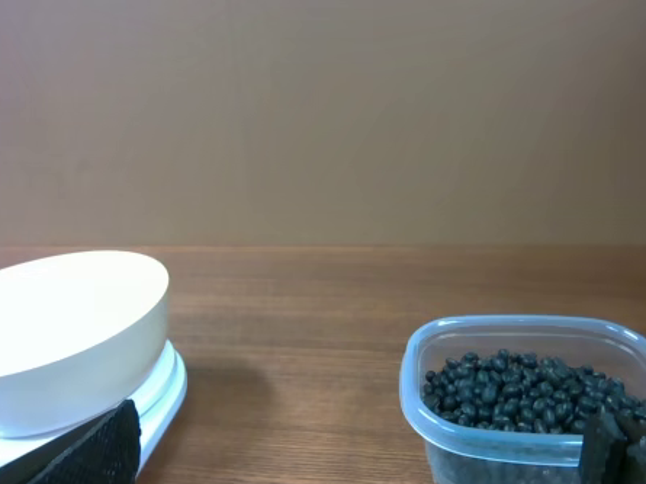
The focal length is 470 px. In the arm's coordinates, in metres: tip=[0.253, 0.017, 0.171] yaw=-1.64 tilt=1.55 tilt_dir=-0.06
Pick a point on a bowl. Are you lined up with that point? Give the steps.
Bowl: at (35, 342)
Going straight down, the gripper lands: below the image
Error right in the image ~ -0.274 m
Error up in the image ~ 0.235 m
Image right, in the arm's axes = (cos(yaw), sin(yaw)) = (cos(-1.64), sin(-1.64)) = (-0.069, -0.998)
Image up, in the arm's axes = (-sin(yaw), cos(yaw)) = (0.998, -0.069)
Move = error right * image right + error up * image up = -0.274 * (-0.069, -0.998) + 0.235 * (0.998, -0.069) = (0.253, 0.257) m
Target = tip + move = (0.253, 0.017) + (0.253, 0.257) = (0.506, 0.274) m
Distance to move = sqrt(0.253**2 + 0.257**2) = 0.361 m
Lined up (within 0.02 m)? 0.361 >= 0.02, so no
